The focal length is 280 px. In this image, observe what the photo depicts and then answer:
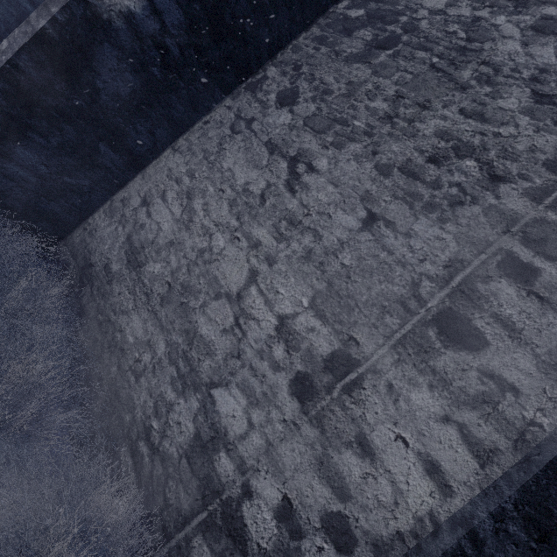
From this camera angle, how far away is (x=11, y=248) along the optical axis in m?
2.48

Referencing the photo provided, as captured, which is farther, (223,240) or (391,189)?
(223,240)

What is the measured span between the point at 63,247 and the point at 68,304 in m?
0.77

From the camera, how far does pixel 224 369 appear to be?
1980 millimetres

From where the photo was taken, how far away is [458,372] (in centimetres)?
153

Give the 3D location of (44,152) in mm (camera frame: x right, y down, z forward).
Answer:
(-2131, -1143, 2549)

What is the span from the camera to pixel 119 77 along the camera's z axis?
249 cm

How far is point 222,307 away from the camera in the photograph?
85.3 inches

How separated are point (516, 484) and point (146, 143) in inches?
151

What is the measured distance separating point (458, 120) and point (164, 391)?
2955 millimetres

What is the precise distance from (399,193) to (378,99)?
3.22ft

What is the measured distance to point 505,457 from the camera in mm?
1348

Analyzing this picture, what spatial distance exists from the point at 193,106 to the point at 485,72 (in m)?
2.65

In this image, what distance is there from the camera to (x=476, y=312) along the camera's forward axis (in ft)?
5.25

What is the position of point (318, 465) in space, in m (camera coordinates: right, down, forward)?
(0.23, 1.06, 1.59)

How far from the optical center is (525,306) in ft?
5.03

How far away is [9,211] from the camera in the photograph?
8.87 feet

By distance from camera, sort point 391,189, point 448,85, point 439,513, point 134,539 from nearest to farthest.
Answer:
1. point 439,513
2. point 134,539
3. point 391,189
4. point 448,85

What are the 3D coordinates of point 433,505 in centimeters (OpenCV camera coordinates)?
(76, 111, 137)

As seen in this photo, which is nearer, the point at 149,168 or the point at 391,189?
the point at 391,189

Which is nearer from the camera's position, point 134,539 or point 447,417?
point 447,417

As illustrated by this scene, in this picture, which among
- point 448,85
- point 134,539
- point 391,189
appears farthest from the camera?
point 448,85

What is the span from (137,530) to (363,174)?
285 centimetres
